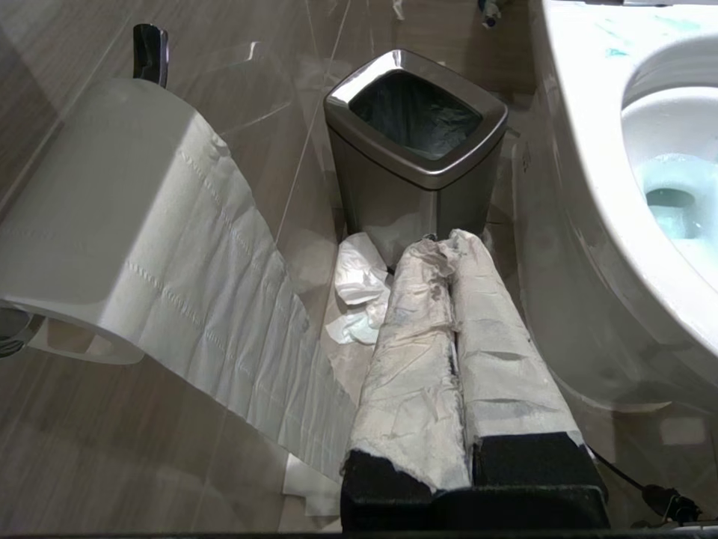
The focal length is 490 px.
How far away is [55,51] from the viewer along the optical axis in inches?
10.14

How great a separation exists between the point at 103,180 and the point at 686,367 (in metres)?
0.41

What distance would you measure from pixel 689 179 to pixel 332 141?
0.48 m

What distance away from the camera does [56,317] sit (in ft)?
0.53

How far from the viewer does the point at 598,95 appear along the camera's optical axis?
0.47 m

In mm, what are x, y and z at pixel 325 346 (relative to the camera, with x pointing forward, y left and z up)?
(792, 50, -124)

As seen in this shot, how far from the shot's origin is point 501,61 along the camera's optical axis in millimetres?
1002

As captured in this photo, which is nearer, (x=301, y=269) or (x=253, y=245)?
(x=253, y=245)

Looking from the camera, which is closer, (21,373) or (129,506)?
(21,373)

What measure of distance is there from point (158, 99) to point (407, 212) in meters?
0.49

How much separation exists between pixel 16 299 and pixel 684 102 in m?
0.67

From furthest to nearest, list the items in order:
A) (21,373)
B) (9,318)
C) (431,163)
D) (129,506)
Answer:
1. (431,163)
2. (129,506)
3. (21,373)
4. (9,318)

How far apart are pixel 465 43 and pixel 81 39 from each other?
34.61 inches

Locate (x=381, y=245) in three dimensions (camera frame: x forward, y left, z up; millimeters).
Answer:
(817, -42, 41)

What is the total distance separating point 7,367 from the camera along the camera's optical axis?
0.24m

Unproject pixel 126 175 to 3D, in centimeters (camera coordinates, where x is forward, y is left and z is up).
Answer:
(18.7, 8.5, 3.5)

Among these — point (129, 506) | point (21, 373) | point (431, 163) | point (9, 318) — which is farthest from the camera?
point (431, 163)

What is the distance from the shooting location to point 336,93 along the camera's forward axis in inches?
26.59

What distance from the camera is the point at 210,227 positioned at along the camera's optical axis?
0.22 meters

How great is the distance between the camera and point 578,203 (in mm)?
429

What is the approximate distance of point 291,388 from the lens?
333 mm

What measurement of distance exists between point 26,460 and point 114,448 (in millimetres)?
71

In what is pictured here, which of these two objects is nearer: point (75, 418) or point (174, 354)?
point (174, 354)
